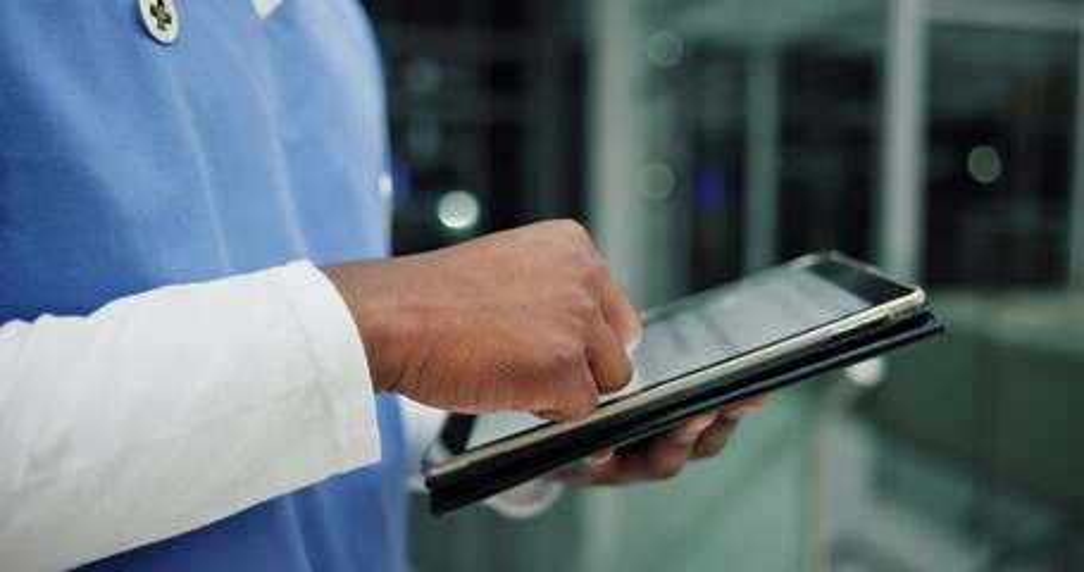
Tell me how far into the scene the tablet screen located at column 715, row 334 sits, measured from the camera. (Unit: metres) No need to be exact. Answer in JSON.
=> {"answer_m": 0.69}
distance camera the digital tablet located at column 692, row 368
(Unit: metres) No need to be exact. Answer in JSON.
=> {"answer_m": 0.63}
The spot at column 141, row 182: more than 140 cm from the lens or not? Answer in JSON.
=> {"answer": false}
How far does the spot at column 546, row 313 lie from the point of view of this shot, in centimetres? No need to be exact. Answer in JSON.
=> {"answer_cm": 57}
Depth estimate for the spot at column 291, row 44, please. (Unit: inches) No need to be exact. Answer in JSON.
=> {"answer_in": 29}
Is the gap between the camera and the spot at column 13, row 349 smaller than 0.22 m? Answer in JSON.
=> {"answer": false}
